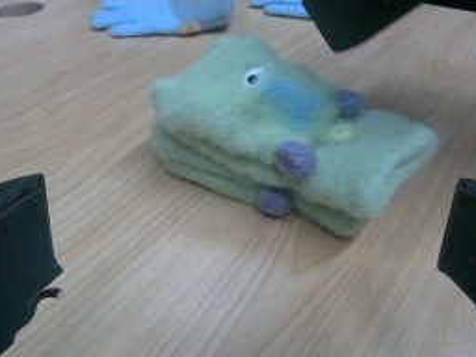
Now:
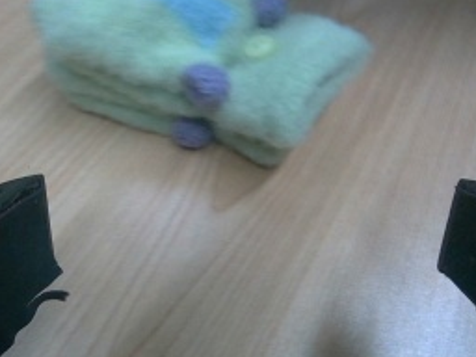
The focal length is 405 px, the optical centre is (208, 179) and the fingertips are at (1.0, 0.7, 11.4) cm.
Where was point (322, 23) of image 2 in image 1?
[396, 117]
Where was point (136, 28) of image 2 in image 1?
[240, 110]
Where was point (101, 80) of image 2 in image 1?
[202, 150]
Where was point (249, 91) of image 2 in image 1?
[333, 168]
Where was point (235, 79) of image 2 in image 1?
[320, 157]
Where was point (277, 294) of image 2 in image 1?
[357, 352]
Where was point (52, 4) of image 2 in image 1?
[173, 87]
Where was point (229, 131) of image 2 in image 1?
[312, 201]
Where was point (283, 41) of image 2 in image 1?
[362, 130]
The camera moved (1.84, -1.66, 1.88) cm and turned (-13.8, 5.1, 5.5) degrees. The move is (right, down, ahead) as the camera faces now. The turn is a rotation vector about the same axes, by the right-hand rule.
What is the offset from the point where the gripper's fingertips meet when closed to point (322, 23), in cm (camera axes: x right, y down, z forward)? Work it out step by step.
Same point in image 1: (396, 117)
Lens distortion: small
Without the rotation = (396, 117) rotated by (13.8, -5.1, -5.5) degrees = (354, -2)
Disparity in x = 354 - 322 = 32 px
Pixels from centre = 354 - 208 = 146 px
Depth = (focal length · move right - pixels from centre · move ahead) / disparity = (405 · 1.84 - 146 · 1.88) / 32 = (745.2 - 274.48) / 32 = 470.72 / 32 = 14.7 cm
Right of the camera = (x - centre x) · depth / focal length = (322 - 208) · 14.7 / 405 = 4.1 cm
Down from the camera = (y - centre y) · depth / focal length = (23 - 179) · 14.7 / 405 = -5.7 cm
From the fingertips = (right, down, depth) - fingertips = (4.1, -5.7, 14.7) - (1.0, 0.7, 11.4) = (3.1, -6.4, 3.3) cm
Is that point where the fingertips would close? no
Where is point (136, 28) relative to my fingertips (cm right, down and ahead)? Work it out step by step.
Same point in image 1: (240, 110)
Lens distortion: small
Without the rotation = (240, 110) rotated by (13.8, -5.1, -5.5) degrees = (193, 2)
Disparity in x = 193 - 136 = 57 px
Pixels from centre = 193 - 208 = -15 px
Depth = (focal length · move right - pixels from centre · move ahead) / disparity = (405 · 1.84 - (-15) · 1.88) / 57 = (745.2 - (-28.2)) / 57 = 773.4 / 57 = 13.6 cm
Right of the camera = (x - centre x) · depth / focal length = (136 - 208) · 13.6 / 405 = -2.4 cm
Down from the camera = (y - centre y) · depth / focal length = (28 - 179) · 13.6 / 405 = -5.1 cm
From the fingertips = (right, down, depth) - fingertips = (-2.4, -5.1, 13.6) - (1.0, 0.7, 11.4) = (-3.4, -5.8, 2.2) cm
Is that point where the fingertips would close? no
